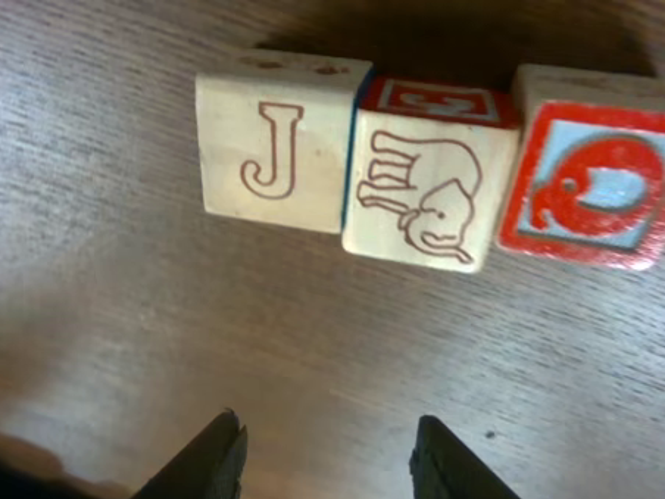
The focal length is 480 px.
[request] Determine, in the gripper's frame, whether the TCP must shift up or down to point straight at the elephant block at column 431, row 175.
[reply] Up.
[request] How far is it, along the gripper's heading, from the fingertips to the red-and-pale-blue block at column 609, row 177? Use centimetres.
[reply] Approximately 1 cm.
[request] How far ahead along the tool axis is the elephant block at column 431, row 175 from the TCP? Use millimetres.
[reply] Approximately 16 mm.
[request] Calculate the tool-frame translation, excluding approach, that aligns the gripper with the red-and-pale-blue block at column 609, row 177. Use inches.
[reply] Right by 2 in, up by 2 in.
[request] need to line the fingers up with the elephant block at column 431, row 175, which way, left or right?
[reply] Right.
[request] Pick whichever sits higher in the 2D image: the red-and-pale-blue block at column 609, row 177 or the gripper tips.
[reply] The red-and-pale-blue block at column 609, row 177.
